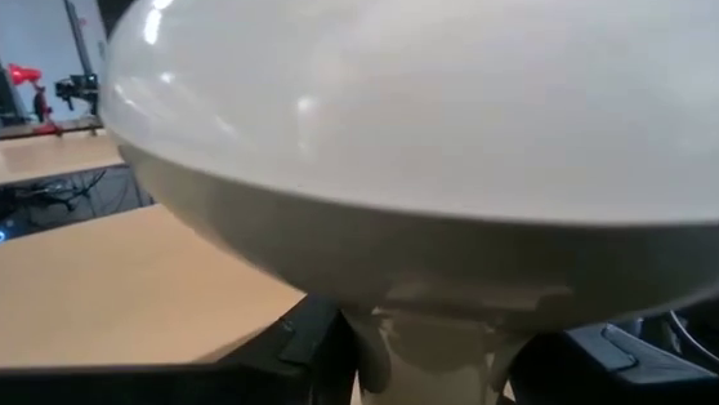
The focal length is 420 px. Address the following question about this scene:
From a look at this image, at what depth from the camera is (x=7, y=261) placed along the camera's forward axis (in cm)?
86.7

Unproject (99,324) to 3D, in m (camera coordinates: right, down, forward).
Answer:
(-0.394, 0.186, 0.647)

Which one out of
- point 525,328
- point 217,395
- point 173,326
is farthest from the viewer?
point 173,326

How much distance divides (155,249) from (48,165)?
1.21 m

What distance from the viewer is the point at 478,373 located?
0.07 metres

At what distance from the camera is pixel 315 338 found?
68 millimetres

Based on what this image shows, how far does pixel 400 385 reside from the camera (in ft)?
0.25

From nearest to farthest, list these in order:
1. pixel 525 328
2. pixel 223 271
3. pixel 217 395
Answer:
pixel 217 395 < pixel 525 328 < pixel 223 271

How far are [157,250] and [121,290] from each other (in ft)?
0.48

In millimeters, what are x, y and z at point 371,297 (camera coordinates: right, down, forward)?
(2, 14, 60)

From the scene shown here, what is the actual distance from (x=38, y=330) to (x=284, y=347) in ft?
2.50

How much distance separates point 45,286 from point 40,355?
0.21m

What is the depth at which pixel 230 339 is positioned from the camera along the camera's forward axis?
592 millimetres

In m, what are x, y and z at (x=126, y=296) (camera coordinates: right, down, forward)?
(-0.390, 0.158, 0.715)

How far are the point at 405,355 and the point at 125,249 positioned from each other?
3.134ft

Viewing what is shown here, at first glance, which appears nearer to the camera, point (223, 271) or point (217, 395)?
point (217, 395)

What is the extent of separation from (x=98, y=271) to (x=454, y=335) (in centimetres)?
90.0

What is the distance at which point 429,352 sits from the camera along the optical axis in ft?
0.23

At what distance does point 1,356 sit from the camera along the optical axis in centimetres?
59.2

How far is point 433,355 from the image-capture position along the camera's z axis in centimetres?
6.9

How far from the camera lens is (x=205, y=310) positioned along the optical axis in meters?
0.66

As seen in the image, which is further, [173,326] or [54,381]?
[173,326]

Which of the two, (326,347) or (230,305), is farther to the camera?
(230,305)
